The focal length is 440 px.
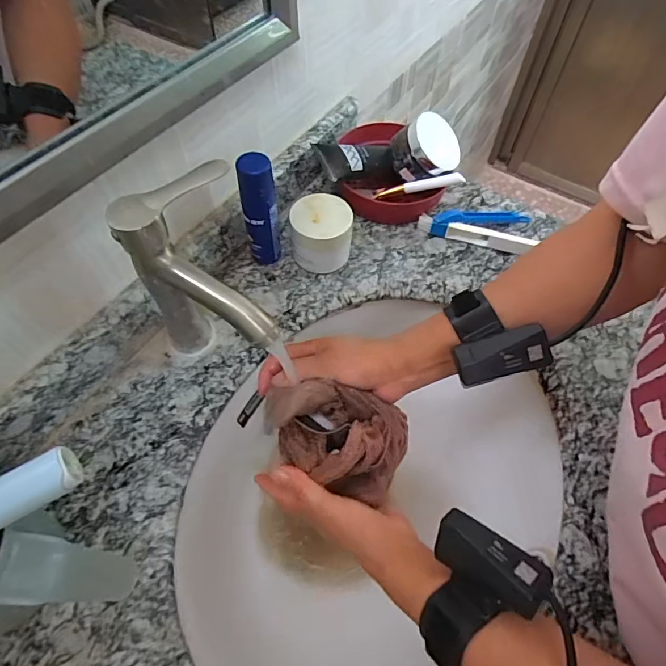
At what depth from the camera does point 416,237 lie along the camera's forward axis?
0.530m

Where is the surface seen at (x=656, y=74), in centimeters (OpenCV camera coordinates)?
(115.5, -92.2, 149.5)

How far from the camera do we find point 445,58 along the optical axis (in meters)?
0.842

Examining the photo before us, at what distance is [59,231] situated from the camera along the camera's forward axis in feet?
1.066

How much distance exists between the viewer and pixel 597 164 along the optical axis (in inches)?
69.42

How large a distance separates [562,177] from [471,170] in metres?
0.397

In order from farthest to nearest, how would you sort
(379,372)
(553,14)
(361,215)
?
1. (553,14)
2. (361,215)
3. (379,372)

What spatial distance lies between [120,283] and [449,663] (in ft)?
1.252

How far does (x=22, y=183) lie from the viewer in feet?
0.877

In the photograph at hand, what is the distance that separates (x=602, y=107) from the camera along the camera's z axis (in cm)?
163.4

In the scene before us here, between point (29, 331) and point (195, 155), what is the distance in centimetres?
19.7

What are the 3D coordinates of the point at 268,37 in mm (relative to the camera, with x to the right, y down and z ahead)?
(-55, -256, 377)

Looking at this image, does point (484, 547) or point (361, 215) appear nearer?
point (484, 547)

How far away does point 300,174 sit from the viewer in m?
0.543

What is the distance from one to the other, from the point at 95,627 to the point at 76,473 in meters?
0.143

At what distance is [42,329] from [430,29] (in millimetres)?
733

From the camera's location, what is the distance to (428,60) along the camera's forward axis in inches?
30.33

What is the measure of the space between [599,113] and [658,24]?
32.5 centimetres

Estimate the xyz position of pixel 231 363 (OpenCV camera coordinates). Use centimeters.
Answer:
(-9.7, 2.9, 43.8)

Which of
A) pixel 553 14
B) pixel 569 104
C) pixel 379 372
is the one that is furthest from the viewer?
pixel 569 104

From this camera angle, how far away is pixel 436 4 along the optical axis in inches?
27.02

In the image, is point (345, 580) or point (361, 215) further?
point (361, 215)

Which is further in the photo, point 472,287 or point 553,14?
point 553,14
